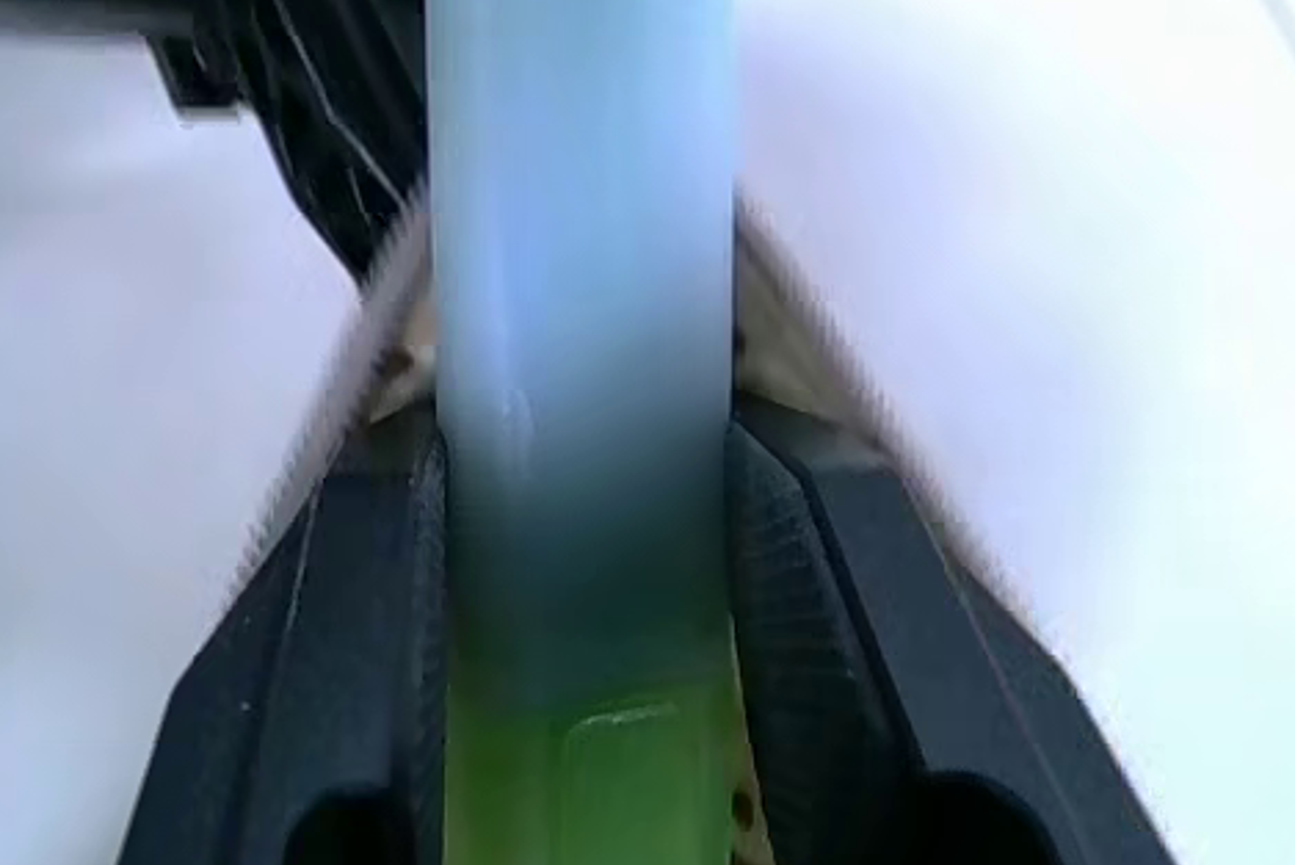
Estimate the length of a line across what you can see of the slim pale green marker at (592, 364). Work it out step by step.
Actual size ≈ 2.3 cm
Edges: (439, 367), (726, 362)
Size in the image = √((726 - 439)² + (367 - 362)²) = 287 px
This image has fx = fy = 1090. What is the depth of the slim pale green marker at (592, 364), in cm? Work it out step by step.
Depth = focal length × actual size / size in the image = 1090 × 2.3 / 287 = 8.7 cm
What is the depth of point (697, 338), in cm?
8.7
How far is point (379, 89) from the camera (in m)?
0.114
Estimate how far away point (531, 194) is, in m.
0.084
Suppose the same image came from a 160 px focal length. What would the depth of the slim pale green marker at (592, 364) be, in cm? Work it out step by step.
Depth = focal length × actual size / size in the image = 160 × 2.3 / 287 = 1.3 cm
